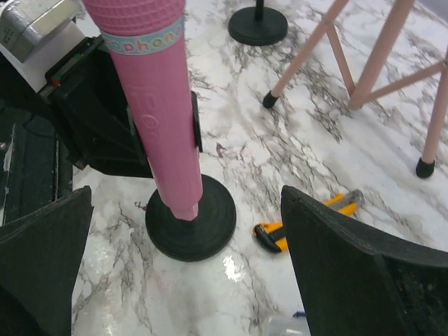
Question: If the gripper traveled in a straight line from the camera to each object, which trip would be longer, the black round-based mount at (207, 235) or the pink microphone at (153, 77)?
Answer: The black round-based mount

Question: Which wording, farther from or closer to, turns 'the black round-based mount at (207, 235) is ___ the lens than the pink microphone at (153, 77)' into an incorrect statement?
Answer: Closer to

